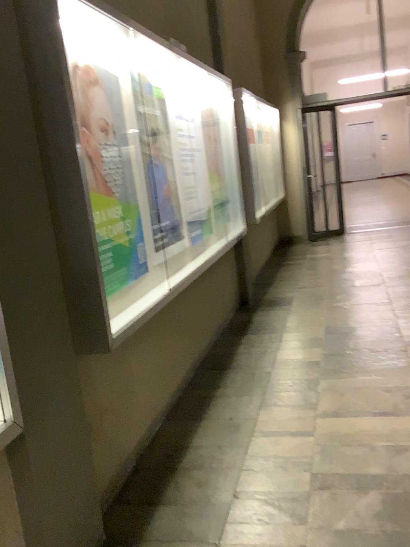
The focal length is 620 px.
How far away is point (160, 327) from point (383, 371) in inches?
60.0

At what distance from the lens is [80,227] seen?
98.3 inches

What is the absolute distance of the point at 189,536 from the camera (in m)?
2.47

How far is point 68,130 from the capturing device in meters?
2.39

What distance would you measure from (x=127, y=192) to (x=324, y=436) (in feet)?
5.36

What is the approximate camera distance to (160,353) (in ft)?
11.9

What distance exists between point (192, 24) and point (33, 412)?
144 inches

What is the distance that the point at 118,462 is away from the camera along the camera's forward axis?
296 centimetres

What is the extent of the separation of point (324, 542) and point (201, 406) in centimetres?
158

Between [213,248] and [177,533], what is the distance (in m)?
2.49

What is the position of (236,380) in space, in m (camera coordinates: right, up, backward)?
(0.21, -0.72, -4.22)

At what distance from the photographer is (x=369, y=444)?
121 inches

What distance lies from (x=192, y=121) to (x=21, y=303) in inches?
110

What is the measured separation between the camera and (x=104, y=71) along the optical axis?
3039 mm

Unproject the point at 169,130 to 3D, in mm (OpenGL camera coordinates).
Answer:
(-231, 912, -3996)

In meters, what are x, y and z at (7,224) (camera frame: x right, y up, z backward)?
(-0.66, 0.16, -2.05)

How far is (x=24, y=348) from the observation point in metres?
2.05

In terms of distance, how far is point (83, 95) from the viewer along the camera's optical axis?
290 centimetres
